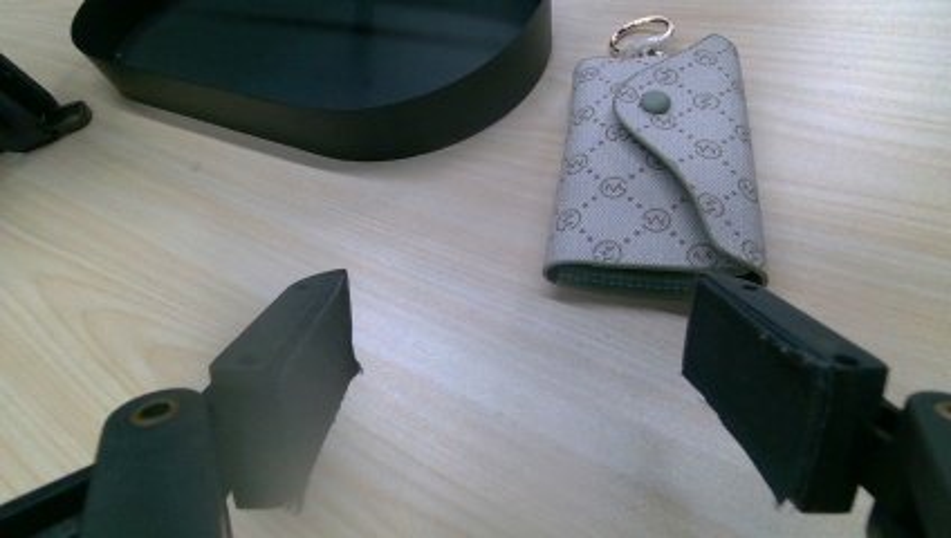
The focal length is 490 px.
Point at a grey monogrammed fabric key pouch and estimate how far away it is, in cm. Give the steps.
Position in the image: (656, 223)
Endpoints: (559, 184), (752, 158)
Span in the image = sqrt((752 - 559)^2 + (184 - 158)^2) = 195 px
Physical span ≈ 6.2 cm
Distance = focal length * physical span / span in the image = 490 * 6.2 / 195 = 15.6 cm
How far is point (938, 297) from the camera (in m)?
0.144
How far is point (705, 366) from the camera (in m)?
0.092
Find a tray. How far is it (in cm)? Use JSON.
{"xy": [351, 79], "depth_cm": 25.0}
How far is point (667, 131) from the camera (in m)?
0.160
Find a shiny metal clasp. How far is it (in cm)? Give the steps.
Position in the image: (649, 41)
Endpoints: (610, 39), (672, 34)
Span in the image = sqrt((672 - 610)^2 + (39 - 34)^2) = 62 px
Physical span ≈ 2.7 cm
Distance = focal length * physical span / span in the image = 490 * 2.7 / 62 = 21.3 cm
